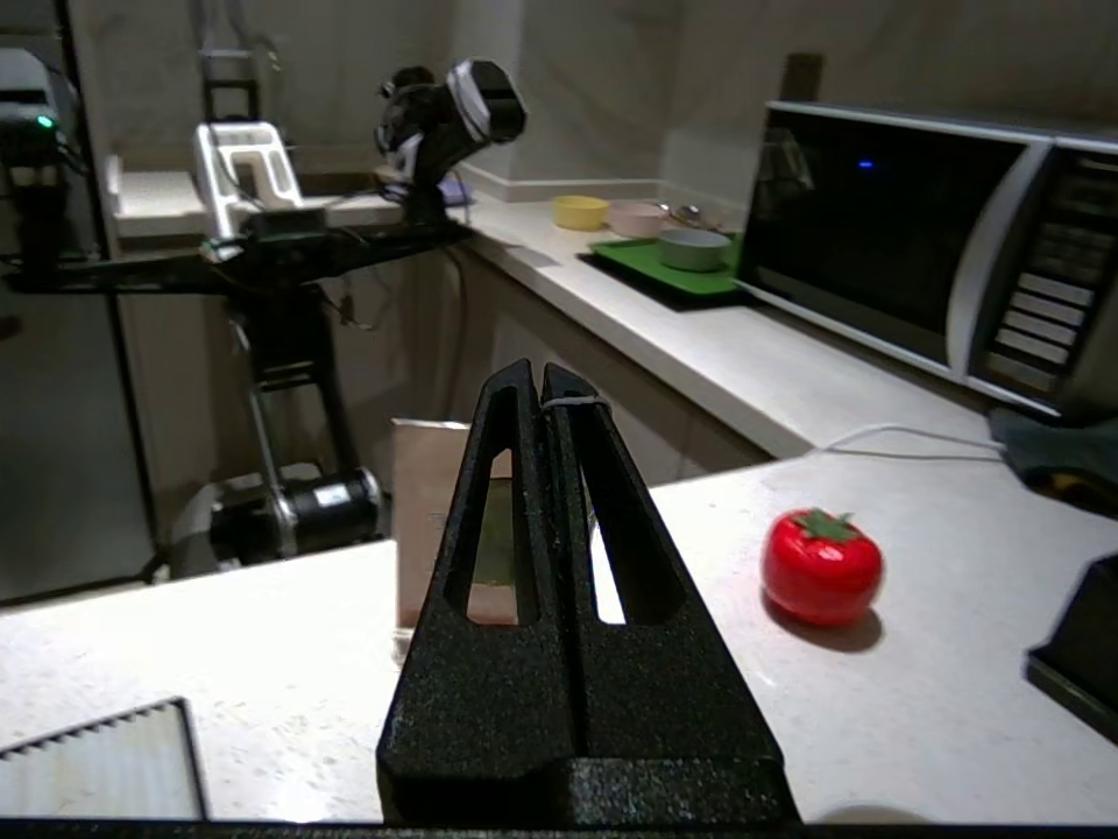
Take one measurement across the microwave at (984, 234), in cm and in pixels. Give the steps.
Real size ≈ 27.6 cm
Edge pixels: (971, 388), (994, 122)
Apparent size = sqrt((994 - 971)^2 + (388 - 122)^2) = 267 px
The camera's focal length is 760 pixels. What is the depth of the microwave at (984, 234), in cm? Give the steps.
Distance = focal length * real size / apparent size = 760 * 27.6 / 267 = 78.6 cm
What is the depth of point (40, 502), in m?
1.702
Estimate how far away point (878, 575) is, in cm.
49.9
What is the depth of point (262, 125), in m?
1.350
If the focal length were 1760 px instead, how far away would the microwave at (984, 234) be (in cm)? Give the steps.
Distance = focal length * real size / apparent size = 1760 * 27.6 / 267 = 181.9 cm
